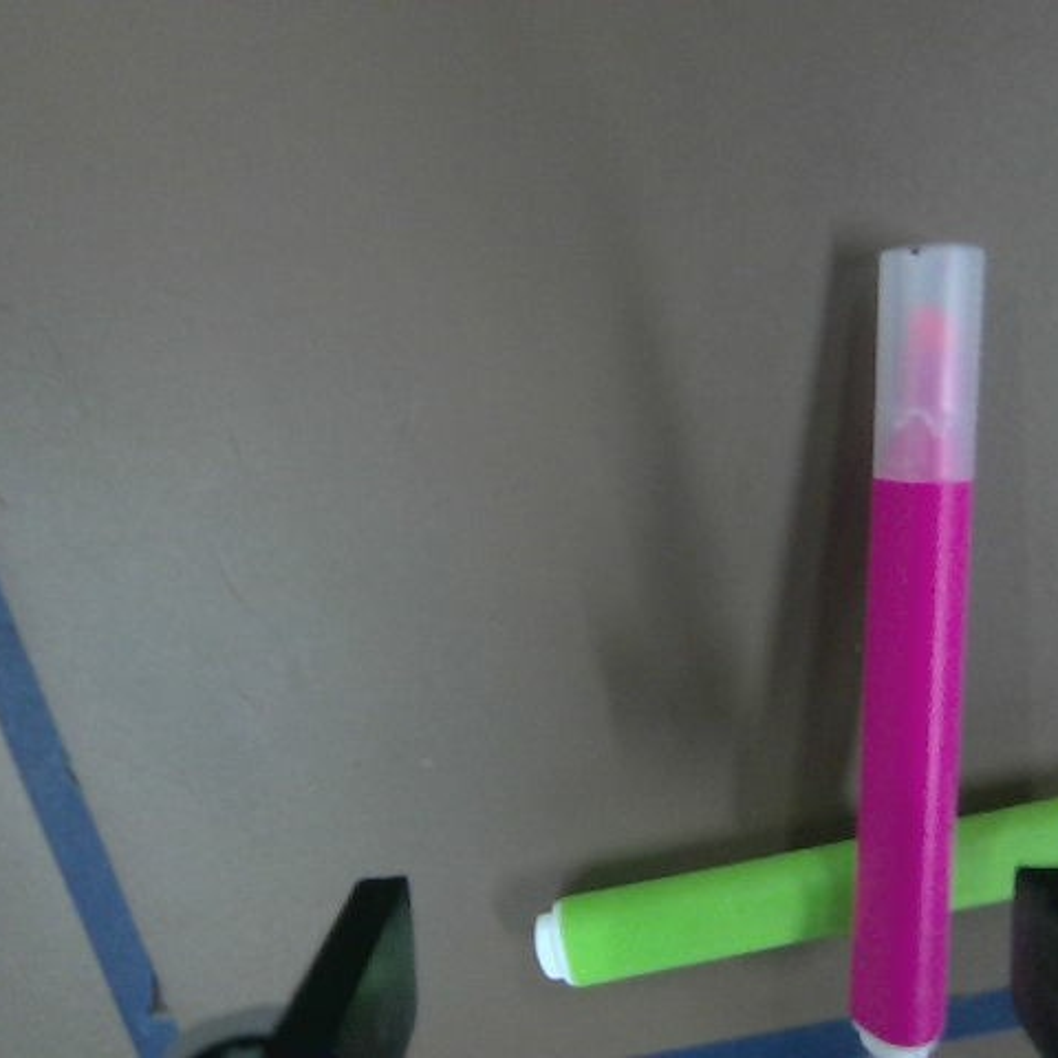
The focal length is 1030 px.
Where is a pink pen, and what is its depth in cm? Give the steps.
Pixel: (931, 285)
Endpoints: (864, 648), (963, 653)
Span in pixels = sqrt((963 - 864)^2 + (653 - 648)^2) = 99 px
Actual span ≈ 1.5 cm
Distance = focal length * actual span / span in pixels = 1030 * 1.5 / 99 = 15.6 cm
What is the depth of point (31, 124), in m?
0.16
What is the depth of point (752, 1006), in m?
0.20
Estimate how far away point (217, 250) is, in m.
0.17
